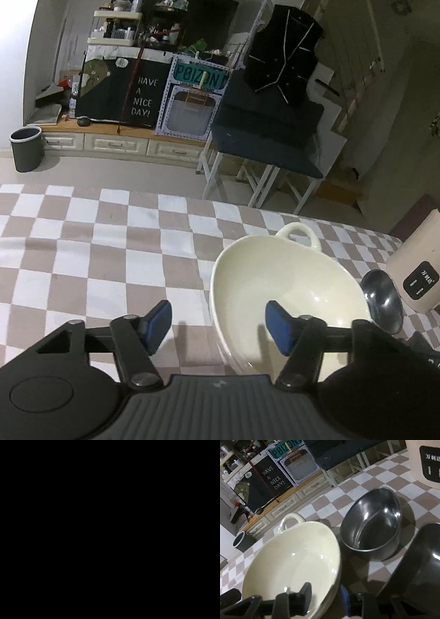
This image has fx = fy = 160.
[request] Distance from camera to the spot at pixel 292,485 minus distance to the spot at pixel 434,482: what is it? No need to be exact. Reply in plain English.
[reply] Looks like 162 centimeters.
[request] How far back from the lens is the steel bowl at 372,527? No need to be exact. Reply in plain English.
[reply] It's roughly 24 centimeters from the lens.
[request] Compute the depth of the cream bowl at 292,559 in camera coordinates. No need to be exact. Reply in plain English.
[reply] It's about 27 centimeters away.
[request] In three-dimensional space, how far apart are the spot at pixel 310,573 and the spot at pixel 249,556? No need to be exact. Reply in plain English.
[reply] 22 centimeters or so.
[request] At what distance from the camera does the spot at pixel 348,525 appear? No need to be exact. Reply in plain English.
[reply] Its depth is about 23 centimeters.
